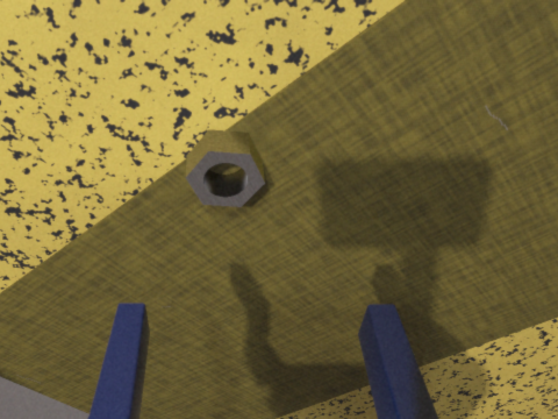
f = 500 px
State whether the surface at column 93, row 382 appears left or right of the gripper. left
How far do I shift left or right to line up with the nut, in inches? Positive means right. -0.2
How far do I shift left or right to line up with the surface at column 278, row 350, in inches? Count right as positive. +1.0
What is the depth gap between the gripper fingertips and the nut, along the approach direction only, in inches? 2.8
